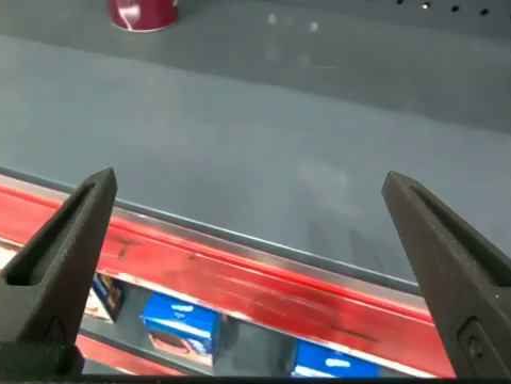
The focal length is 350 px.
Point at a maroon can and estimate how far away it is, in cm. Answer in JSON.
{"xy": [130, 20], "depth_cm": 35.1}
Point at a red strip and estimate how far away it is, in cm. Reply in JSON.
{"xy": [106, 355], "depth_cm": 54.1}
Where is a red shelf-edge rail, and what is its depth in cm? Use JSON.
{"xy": [381, 330], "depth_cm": 19.2}
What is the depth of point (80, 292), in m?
0.092
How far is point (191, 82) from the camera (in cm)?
30.3
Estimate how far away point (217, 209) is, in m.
0.217
